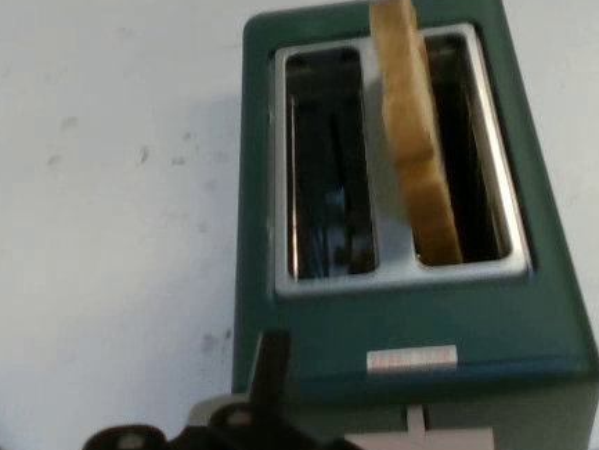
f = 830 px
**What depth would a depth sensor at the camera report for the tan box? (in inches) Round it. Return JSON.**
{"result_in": null}

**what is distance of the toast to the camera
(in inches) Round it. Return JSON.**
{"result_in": 12}

